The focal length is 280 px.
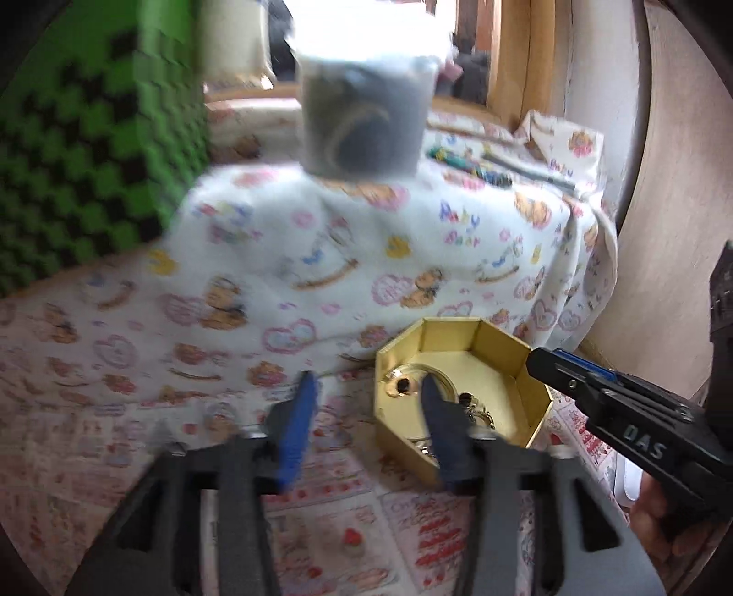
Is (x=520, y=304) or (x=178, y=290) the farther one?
(x=520, y=304)

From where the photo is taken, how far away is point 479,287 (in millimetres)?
205

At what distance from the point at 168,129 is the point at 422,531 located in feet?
0.80

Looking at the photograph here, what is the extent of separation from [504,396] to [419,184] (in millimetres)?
168

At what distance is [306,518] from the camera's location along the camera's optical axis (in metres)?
0.13

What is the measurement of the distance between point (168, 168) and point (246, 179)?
5.2 cm

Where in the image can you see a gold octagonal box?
[526,380]

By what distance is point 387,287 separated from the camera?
0.587 feet

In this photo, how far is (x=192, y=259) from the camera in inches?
4.75

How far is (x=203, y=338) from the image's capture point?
6.06 inches

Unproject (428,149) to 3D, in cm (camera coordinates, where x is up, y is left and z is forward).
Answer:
(13.9, -5.7, 21.8)

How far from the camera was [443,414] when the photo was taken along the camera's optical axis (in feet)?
0.29

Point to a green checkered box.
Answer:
[77,151]

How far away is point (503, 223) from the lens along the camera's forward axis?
0.16 meters

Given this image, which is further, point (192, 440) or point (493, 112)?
point (493, 112)

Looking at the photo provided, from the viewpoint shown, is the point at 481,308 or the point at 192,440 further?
the point at 481,308

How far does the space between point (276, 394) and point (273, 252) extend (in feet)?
0.36

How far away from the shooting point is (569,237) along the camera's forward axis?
19.7 centimetres

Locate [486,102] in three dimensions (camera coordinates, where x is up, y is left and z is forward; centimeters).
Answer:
(26.7, -15.9, 27.1)
